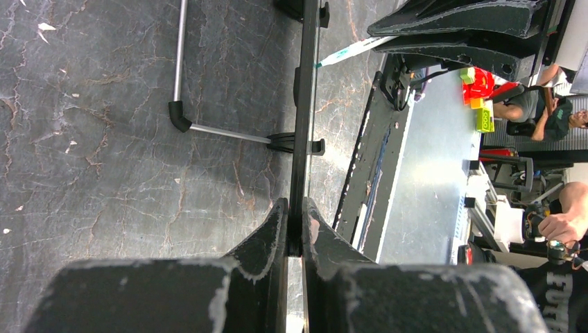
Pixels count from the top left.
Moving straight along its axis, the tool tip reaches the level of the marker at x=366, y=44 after 17 cm.
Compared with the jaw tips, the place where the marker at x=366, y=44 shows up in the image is higher.
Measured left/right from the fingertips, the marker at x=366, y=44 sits 6 cm right.
